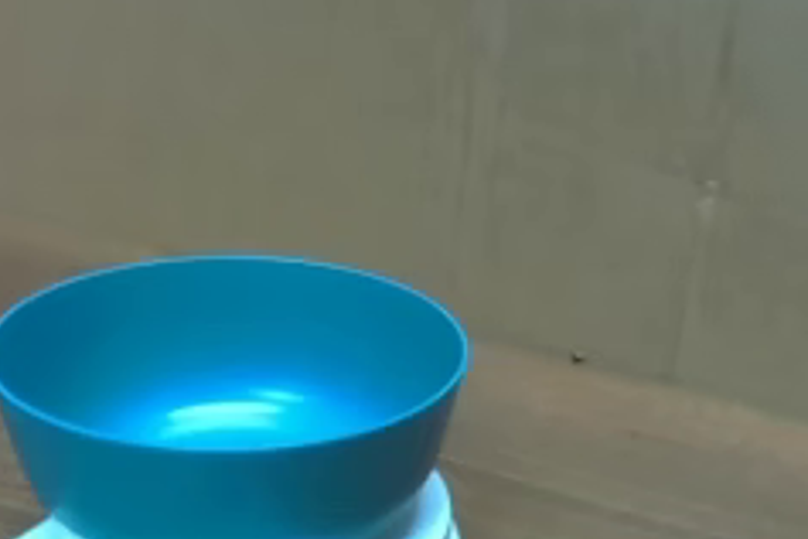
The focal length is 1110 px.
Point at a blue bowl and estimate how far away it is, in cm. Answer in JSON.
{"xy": [223, 387], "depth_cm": 46.0}
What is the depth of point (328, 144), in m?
0.699
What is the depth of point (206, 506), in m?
0.335
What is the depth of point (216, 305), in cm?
45.4
